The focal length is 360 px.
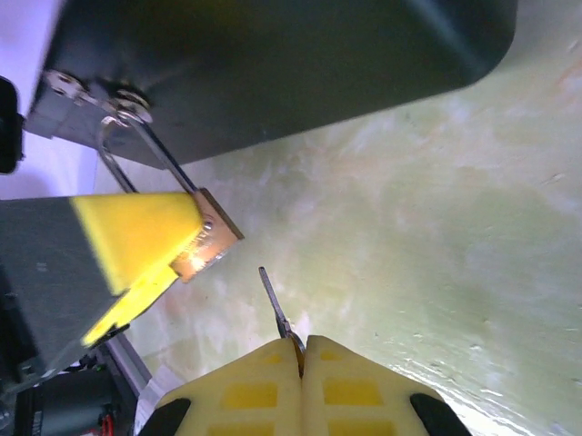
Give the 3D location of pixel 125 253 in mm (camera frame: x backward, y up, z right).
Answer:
(-115, -12, -55)

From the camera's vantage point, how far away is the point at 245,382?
0.233ft

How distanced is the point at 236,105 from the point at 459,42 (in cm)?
8.0

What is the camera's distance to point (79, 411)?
0.342 meters

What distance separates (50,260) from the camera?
0.113 metres

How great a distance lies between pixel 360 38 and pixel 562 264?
7.8 cm

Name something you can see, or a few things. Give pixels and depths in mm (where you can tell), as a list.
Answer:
- key (274, 304)
- padlock (211, 240): 134 mm

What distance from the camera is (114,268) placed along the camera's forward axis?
11.2cm

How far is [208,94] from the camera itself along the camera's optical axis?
12.7cm

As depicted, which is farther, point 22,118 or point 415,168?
point 22,118

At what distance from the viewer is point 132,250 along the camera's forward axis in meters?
0.116

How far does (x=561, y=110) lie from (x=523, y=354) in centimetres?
6.8

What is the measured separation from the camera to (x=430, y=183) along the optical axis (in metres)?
0.123

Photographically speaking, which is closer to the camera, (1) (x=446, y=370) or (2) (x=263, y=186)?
(1) (x=446, y=370)

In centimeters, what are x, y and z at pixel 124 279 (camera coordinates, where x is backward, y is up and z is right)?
(-11.3, -2.0, -5.5)

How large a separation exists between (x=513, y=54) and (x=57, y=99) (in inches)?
6.58

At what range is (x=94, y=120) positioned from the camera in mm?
162
